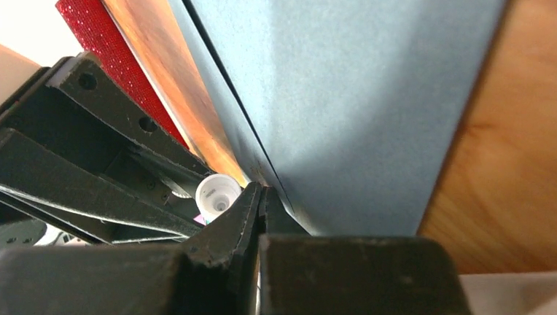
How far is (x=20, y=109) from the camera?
131 mm

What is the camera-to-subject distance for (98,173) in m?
0.163

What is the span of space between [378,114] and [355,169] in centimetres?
2.4

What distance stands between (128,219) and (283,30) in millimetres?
114

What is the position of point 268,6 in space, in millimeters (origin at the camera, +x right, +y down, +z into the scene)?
(-2, -35, 72)

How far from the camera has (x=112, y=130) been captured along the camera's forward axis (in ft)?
0.530

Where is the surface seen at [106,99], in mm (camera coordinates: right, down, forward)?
(-83, -28, 148)

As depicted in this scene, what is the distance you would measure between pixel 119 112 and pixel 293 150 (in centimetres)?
9.4

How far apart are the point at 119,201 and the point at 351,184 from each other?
0.108 metres

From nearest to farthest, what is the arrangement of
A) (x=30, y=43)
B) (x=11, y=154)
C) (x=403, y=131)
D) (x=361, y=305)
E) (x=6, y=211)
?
(x=361, y=305) < (x=403, y=131) < (x=11, y=154) < (x=6, y=211) < (x=30, y=43)

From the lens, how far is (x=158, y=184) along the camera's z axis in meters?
0.194

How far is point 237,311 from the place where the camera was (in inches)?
2.64

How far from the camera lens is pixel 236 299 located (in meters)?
0.066

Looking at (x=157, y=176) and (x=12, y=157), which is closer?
(x=12, y=157)

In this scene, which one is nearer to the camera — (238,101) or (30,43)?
(238,101)

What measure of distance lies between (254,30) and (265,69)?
1.2 centimetres

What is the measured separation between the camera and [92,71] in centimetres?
14.4

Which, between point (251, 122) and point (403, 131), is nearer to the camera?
point (403, 131)

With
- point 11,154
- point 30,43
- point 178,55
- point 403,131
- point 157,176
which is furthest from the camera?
point 30,43

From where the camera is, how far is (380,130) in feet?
0.217

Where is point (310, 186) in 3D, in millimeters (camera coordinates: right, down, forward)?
(12, 11, 119)

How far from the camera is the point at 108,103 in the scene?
5.84 inches
